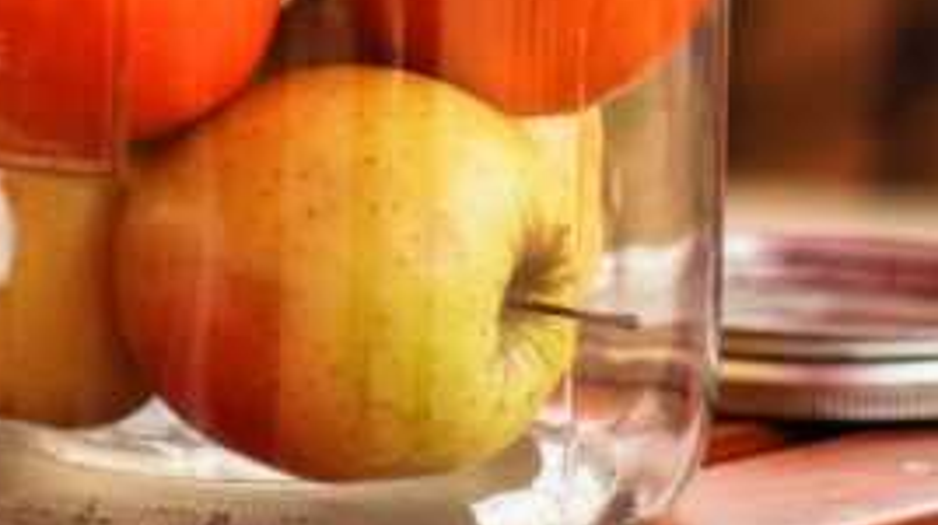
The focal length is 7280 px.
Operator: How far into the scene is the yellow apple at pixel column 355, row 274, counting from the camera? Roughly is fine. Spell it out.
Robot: one hundred twenty centimetres
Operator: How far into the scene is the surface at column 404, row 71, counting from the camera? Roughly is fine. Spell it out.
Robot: one hundred twenty centimetres
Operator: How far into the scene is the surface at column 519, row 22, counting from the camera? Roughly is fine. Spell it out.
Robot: one hundred twenty-one centimetres
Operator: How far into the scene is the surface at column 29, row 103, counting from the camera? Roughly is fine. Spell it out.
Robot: one hundred twenty-two centimetres
